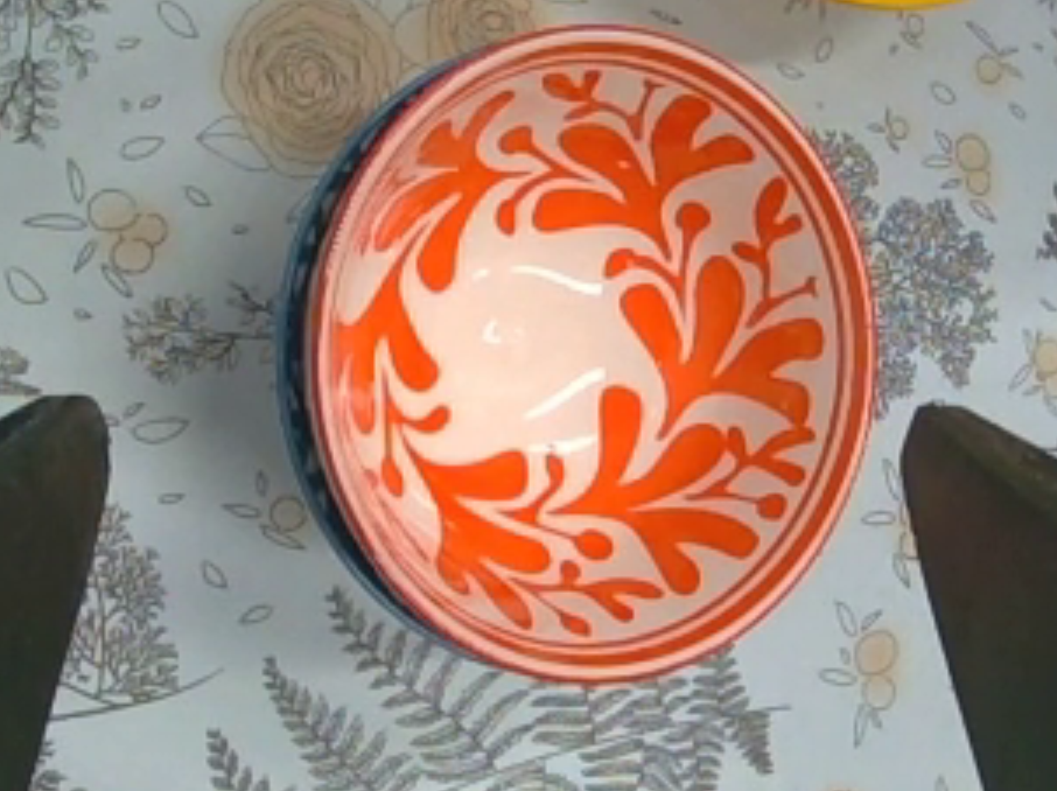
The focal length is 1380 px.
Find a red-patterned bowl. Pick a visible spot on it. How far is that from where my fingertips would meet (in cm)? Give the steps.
Where the fingertips would meet: at (502, 434), depth ≈ 14.9 cm
Red-patterned bowl: at (593, 362), depth ≈ 28.7 cm
Ahead = object depth - fingertip depth = 28.7 - 14.9 = 13.8 cm
Right of the fingertips ≈ 1.8 cm
Down from the fingertips ≈ 0.2 cm
Total distance = √(ahead² + right² + down²) = √(13.8² + 1.8² + 0.2²) = 13.9 cm
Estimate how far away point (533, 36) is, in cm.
23.7
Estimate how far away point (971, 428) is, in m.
0.134
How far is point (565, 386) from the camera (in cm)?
28.5
